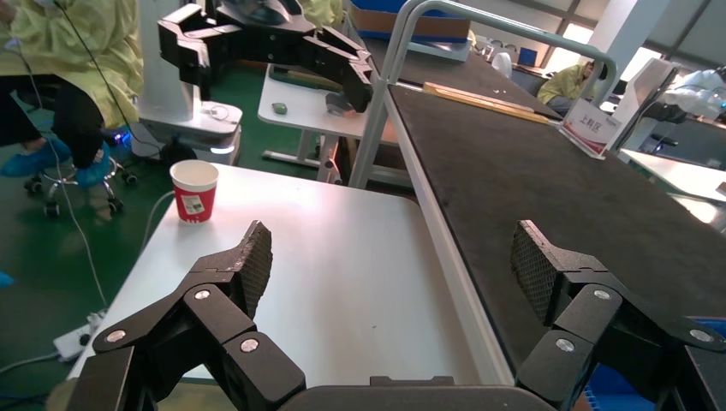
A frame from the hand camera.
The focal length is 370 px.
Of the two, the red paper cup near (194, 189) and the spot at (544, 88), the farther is the spot at (544, 88).
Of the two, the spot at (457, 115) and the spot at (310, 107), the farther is the spot at (310, 107).
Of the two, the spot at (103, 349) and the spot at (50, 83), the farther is the spot at (50, 83).
